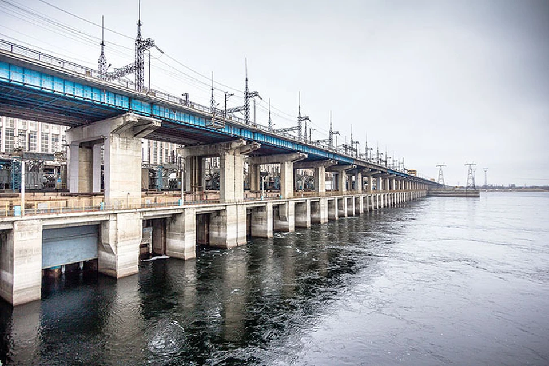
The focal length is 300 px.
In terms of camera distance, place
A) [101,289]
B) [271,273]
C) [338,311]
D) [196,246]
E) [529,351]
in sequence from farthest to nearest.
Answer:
[196,246] → [271,273] → [101,289] → [338,311] → [529,351]

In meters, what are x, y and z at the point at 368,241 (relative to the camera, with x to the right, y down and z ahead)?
(14.99, 9.25, 47.94)

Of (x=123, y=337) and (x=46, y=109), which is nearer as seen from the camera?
(x=123, y=337)

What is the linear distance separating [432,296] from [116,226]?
27.1m

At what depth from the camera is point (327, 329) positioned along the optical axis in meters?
17.9

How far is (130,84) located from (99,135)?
645cm

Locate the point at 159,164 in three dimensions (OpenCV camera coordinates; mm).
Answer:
(-29153, -4557, 76125)

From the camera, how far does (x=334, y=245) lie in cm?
4494

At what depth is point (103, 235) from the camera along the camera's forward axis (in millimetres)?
27078

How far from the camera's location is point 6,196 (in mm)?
30844

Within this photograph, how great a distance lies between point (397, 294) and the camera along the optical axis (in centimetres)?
2378

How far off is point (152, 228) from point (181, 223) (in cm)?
553

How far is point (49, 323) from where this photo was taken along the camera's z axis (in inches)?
718

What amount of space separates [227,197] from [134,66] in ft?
66.8

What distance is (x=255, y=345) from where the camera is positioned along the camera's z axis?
16.1 metres

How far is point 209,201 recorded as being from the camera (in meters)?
41.9

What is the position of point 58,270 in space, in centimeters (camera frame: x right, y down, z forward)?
(-2003, 815, 2792)

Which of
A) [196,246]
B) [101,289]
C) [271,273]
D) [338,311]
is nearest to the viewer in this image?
[338,311]

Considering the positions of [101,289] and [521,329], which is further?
[101,289]

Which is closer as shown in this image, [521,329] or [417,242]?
[521,329]

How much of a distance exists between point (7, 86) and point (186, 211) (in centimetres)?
1868

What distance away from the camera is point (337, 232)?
56875 mm

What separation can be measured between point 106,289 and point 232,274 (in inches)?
424
